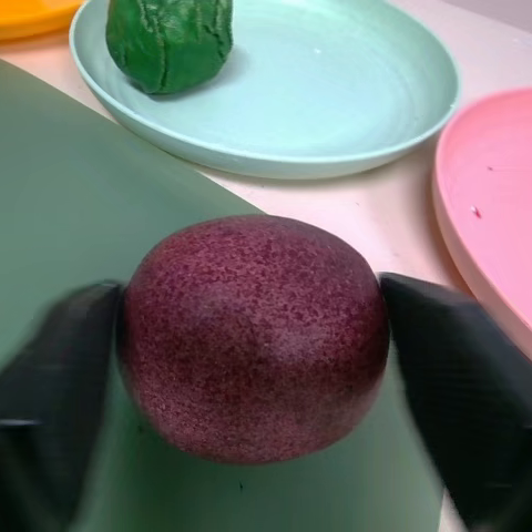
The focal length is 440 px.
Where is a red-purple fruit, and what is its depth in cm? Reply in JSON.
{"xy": [253, 333], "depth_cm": 7.9}
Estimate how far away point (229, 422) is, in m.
0.08
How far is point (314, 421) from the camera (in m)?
0.08
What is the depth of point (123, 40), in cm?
19.7
